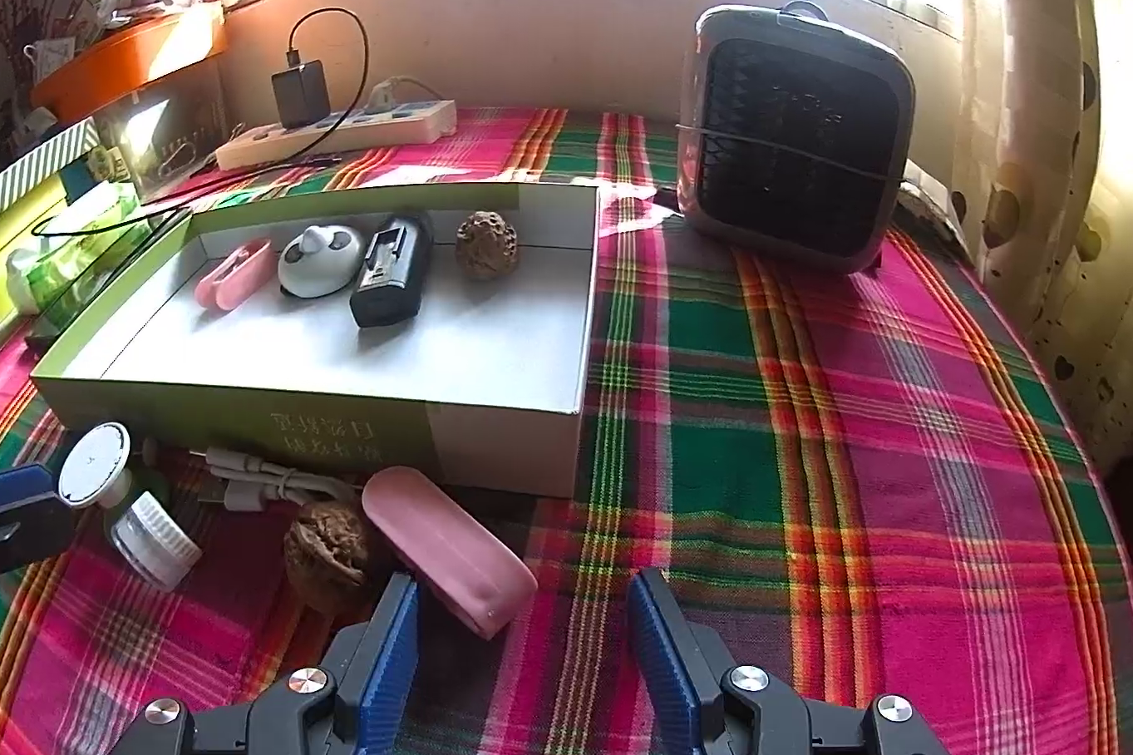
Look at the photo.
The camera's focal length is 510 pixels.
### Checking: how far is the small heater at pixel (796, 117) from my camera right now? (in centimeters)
approx. 17.0 centimeters

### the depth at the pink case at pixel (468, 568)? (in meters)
approx. 0.111 meters

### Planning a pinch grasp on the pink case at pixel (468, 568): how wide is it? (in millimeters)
approx. 18 millimeters

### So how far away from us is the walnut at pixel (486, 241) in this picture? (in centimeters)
approx. 19.8 centimeters

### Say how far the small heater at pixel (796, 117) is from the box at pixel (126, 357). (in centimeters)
approx. 34.6 centimeters

